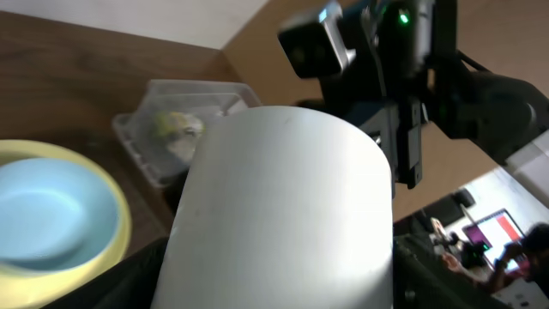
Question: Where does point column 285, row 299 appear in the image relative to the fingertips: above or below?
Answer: below

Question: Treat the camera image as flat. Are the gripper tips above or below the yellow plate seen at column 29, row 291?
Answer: above

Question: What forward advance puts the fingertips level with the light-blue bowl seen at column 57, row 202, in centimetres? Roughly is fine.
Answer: 19

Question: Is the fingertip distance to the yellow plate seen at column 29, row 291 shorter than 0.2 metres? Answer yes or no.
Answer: no

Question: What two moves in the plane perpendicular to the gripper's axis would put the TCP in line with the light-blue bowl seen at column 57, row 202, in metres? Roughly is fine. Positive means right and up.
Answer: -0.25, -0.12

